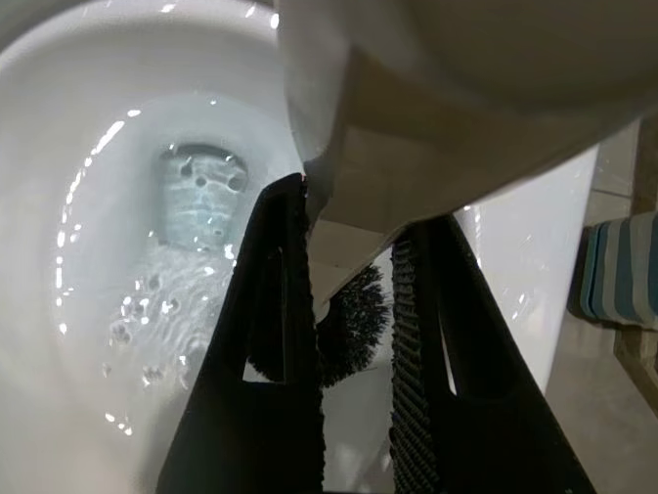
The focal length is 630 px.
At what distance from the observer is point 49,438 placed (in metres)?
0.37

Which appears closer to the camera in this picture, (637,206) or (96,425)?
(96,425)

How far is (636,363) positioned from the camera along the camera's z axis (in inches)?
27.67

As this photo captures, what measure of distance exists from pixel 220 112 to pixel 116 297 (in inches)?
5.63

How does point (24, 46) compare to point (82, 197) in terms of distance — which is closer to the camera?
point (24, 46)

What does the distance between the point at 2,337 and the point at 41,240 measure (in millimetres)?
64

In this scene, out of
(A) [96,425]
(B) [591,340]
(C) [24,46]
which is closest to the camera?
(C) [24,46]

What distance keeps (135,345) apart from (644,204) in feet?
1.87

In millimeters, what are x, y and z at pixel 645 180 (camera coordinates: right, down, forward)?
(347, -74, 716)

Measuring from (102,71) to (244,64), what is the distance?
84 mm

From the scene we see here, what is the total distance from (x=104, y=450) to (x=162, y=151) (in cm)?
20.2

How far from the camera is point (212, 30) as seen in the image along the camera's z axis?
346 mm

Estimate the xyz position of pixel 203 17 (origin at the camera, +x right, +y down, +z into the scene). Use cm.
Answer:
(-6.9, -12.6, 33.7)

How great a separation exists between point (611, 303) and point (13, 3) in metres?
0.57

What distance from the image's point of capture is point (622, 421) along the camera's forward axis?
71.7 cm

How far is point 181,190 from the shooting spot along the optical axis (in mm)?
459

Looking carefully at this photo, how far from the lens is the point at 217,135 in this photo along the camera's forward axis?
0.44m

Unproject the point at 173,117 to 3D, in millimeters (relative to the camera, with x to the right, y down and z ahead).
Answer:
(-106, -88, 419)

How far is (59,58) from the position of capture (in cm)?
33.8

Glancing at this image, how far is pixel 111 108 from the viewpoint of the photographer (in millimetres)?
389

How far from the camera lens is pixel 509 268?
0.948 feet

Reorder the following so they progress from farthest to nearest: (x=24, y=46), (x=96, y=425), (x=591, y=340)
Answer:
(x=591, y=340), (x=96, y=425), (x=24, y=46)

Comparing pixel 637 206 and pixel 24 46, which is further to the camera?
pixel 637 206
